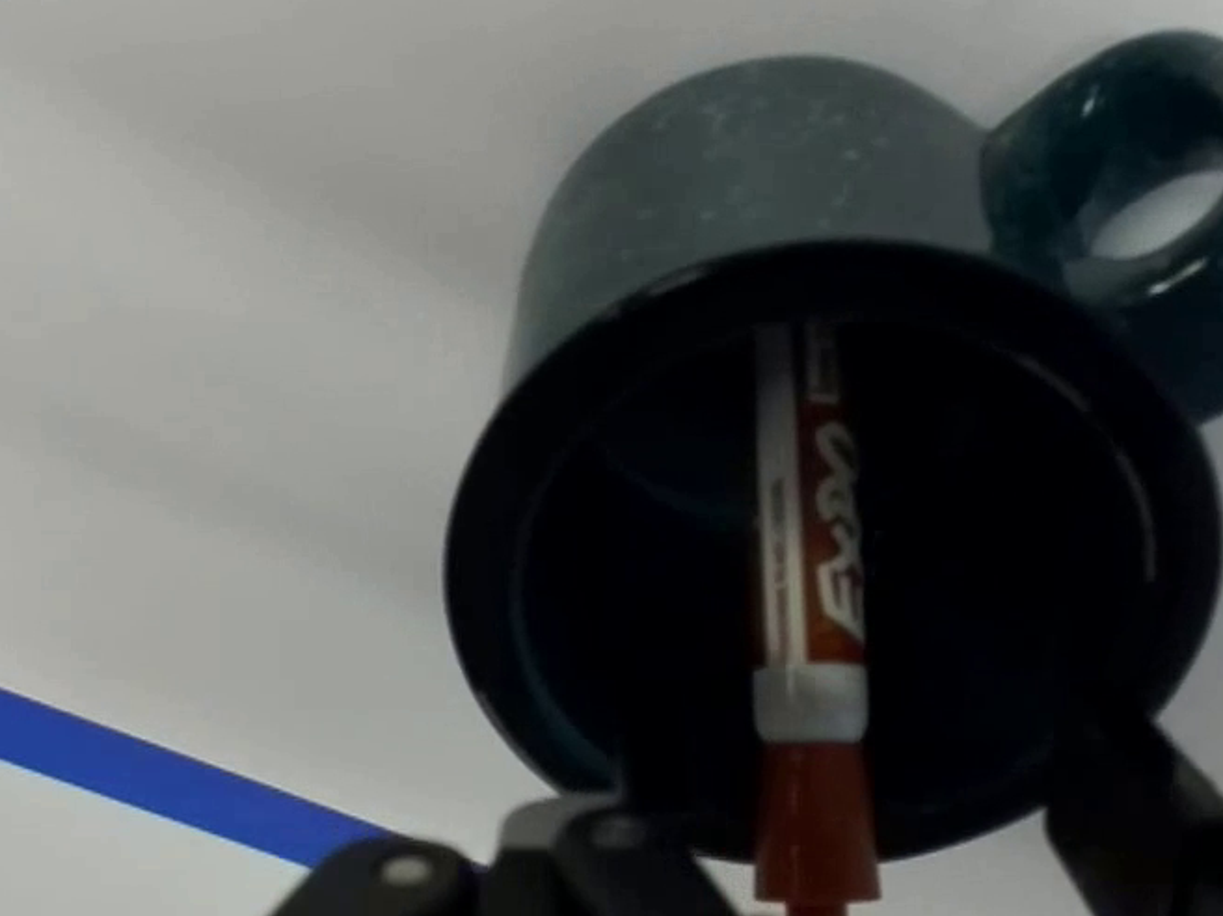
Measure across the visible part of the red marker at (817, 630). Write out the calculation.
Actual size ~ 1.5 cm
Edge pixels: (761, 634), (865, 628)
Apparent size = sqrt((865 - 761)**2 + (634 - 628)**2) = 104 px
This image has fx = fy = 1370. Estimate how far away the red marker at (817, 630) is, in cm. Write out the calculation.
Distance = focal length * actual size / apparent size = 1370 * 1.5 / 104 = 19.8 cm
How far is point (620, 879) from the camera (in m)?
0.118
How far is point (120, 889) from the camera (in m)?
0.357
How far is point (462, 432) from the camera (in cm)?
27.2
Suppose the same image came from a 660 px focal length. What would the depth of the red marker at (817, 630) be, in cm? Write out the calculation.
Distance = focal length * actual size / apparent size = 660 * 1.5 / 104 = 9.5 cm
